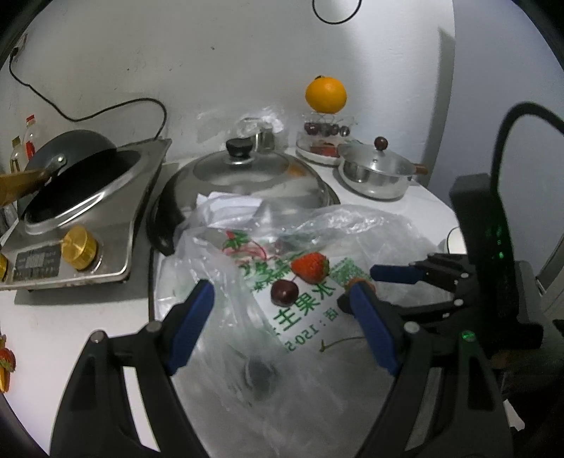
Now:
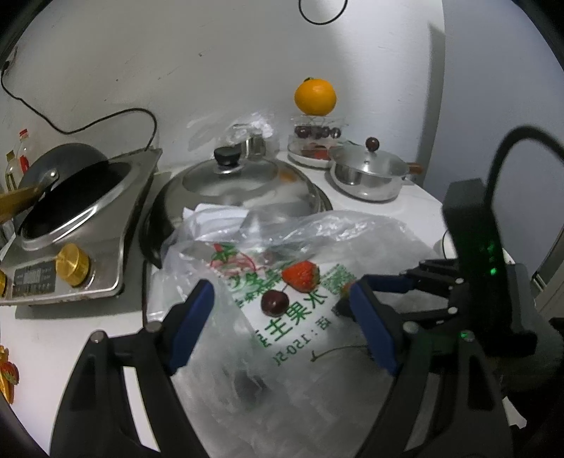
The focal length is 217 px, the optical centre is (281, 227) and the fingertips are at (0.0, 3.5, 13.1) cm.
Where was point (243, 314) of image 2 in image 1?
[255, 301]
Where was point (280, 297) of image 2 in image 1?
[290, 288]
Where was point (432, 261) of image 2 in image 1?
[440, 255]
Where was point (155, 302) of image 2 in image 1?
[165, 288]
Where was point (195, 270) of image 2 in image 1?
[209, 254]
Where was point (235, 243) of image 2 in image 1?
[248, 231]
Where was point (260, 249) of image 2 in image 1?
[272, 239]
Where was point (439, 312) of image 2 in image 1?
[446, 304]
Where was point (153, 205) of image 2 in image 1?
[162, 194]
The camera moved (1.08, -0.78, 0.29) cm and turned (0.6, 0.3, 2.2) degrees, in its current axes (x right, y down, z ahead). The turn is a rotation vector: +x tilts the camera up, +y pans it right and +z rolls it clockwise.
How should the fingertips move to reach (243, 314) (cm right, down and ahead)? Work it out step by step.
Same point in image 1: (255, 301)
Lens distortion: too large to triangulate
Estimated depth ≈ 15.1 cm
Right of the camera ≈ -2.9 cm
Down from the camera ≈ 6.5 cm
Offset = (right, down, depth) − fingertips = (-2.9, 6.5, 15.1) − (0.0, 3.5, 13.1) = (-2.9, 3.0, 2.0) cm
Between the fingers? no
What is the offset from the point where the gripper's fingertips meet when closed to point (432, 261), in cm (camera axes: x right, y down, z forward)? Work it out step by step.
Same point in image 1: (440, 255)
Lens distortion: significant, but it mostly cancels in the depth
Without the rotation = (440, 255) rotated by (-0.6, -0.3, -2.2) degrees = (439, 251)
Shift in y = 251 − 261 = -10 px
Pixels from centre = 251 − 227 = 24 px
Depth = (focal length × move down − pixels from centre × move ahead) / shift = (217 × (-0.78) − 24 × 0.29) / (-10) = (-169.26 − 6.96) / (-10) = -176.22 / (-10) = 17.6 cm
Right of the camera ≈ 15.1 cm
Down from the camera ≈ 3.4 cm
Offset = (right, down, depth) − fingertips = (15.1, 3.4, 17.6) − (0.0, 3.5, 13.1) = (15.1, -0.1, 4.5) cm
Between the fingers? no
